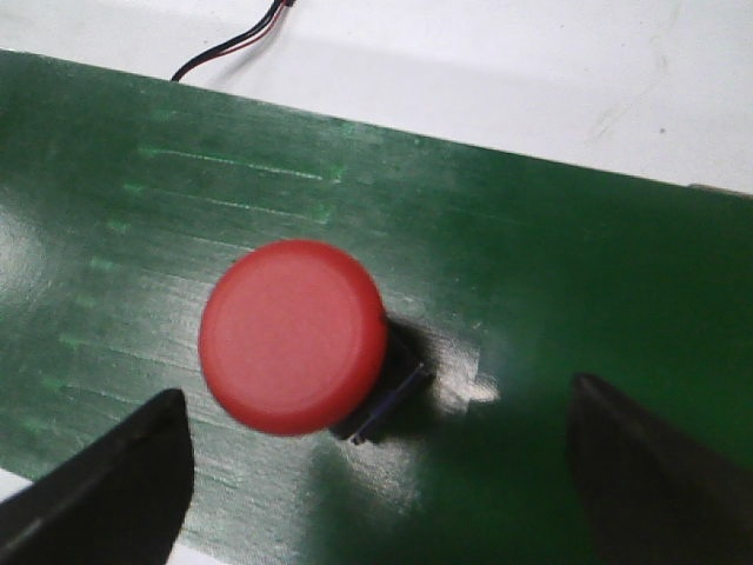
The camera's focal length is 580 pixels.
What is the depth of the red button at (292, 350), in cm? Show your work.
True span ≈ 3.8 cm
Edge pixels: (292, 240), (292, 433)
Span in the image = 433 − 240 = 193 px
Distance from the camera = focal length × true span / span in the image = 580 × 3.8 / 193 = 11.4 cm
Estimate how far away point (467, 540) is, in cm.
16.4
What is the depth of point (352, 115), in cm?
28.4
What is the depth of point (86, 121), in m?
0.219
